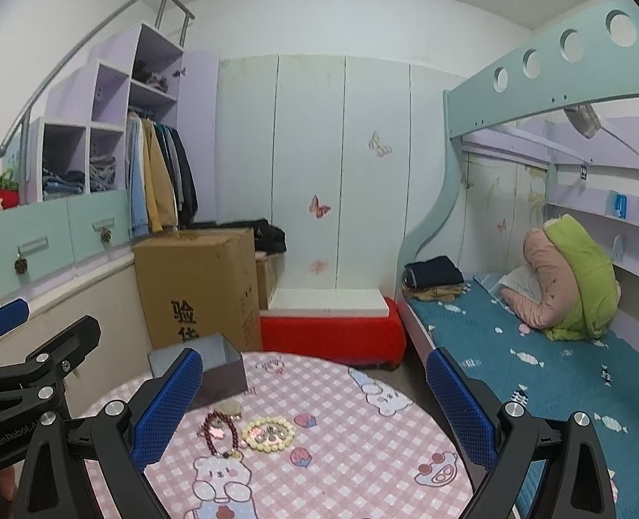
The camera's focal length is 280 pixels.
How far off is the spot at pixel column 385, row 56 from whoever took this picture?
1.37 metres

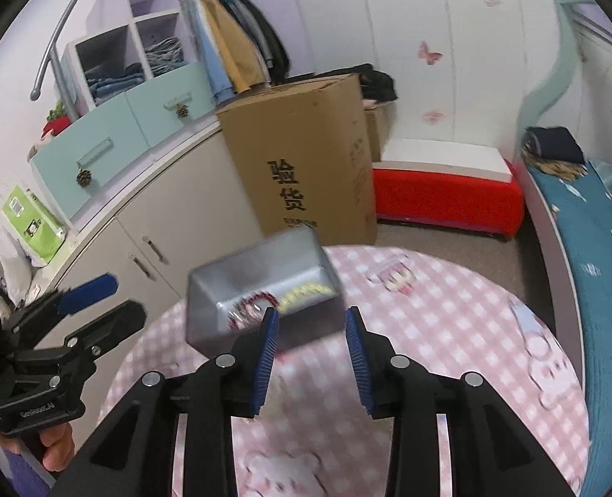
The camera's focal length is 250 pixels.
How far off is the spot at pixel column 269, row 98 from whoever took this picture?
0.67 metres

